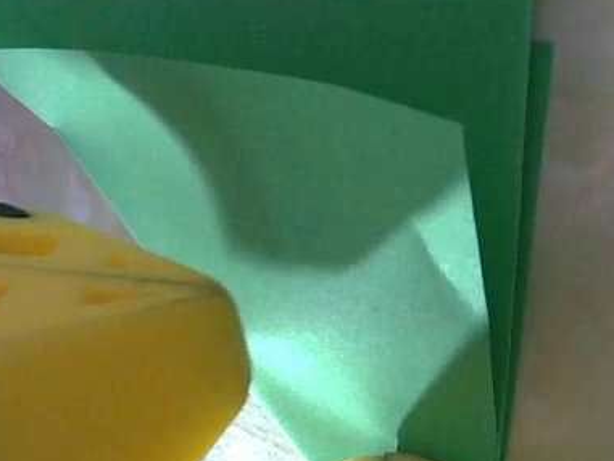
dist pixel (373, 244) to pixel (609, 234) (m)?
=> approx. 0.028 m
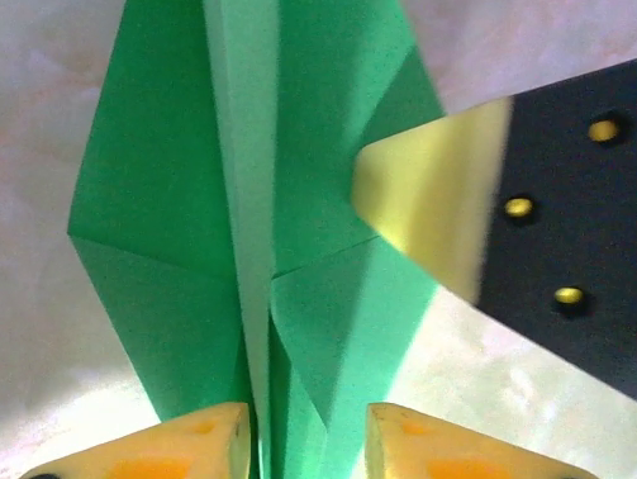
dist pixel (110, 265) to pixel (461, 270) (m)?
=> approx. 0.072 m
